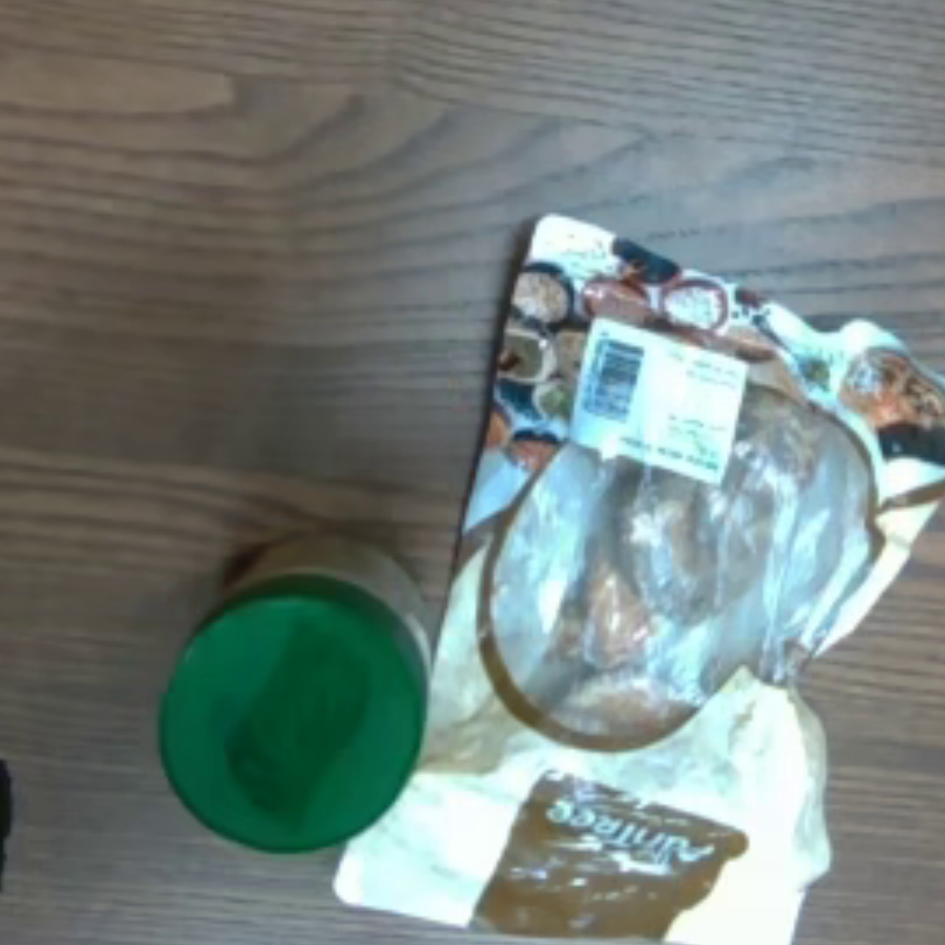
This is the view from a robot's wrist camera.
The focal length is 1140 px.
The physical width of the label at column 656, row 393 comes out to five centimetres.
